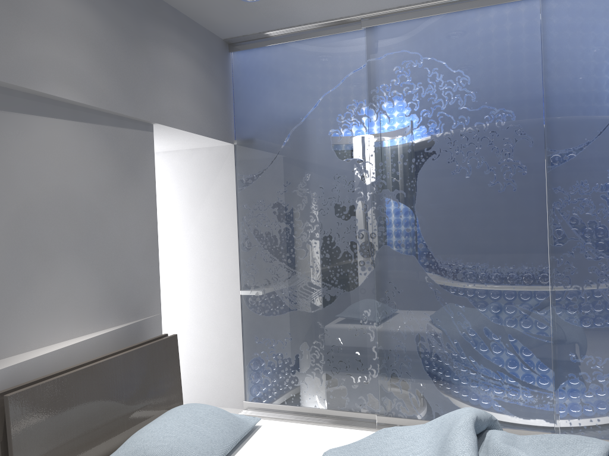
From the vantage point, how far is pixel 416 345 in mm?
3446

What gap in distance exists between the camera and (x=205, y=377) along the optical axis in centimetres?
409

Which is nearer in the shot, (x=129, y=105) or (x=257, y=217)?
(x=129, y=105)

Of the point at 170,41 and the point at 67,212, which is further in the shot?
the point at 170,41

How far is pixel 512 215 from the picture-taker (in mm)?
3212

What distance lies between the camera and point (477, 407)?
3.32 metres

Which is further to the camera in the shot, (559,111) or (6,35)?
(559,111)

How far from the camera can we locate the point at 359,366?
3616 mm

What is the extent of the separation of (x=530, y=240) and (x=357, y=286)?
44.8 inches

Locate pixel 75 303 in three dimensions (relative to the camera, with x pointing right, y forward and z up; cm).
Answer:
(-107, 246, -35)

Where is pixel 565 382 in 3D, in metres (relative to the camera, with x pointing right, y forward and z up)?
(1.54, 3.11, -0.91)

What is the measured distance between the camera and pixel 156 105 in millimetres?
3037

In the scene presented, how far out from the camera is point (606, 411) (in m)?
3.04

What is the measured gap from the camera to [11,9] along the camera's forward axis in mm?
2124

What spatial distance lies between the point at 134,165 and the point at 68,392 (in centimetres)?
126

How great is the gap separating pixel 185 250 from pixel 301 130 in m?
1.32

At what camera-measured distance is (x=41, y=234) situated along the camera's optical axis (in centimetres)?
230

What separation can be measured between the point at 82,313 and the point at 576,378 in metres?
2.75

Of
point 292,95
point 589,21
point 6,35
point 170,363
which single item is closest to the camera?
point 6,35

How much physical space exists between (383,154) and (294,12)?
108 centimetres

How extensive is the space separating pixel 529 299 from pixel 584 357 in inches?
17.3

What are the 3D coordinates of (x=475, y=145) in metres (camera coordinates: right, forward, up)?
(1.06, 3.28, 0.51)

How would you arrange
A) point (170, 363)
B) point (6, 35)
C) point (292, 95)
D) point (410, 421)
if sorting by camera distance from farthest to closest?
point (292, 95)
point (410, 421)
point (170, 363)
point (6, 35)
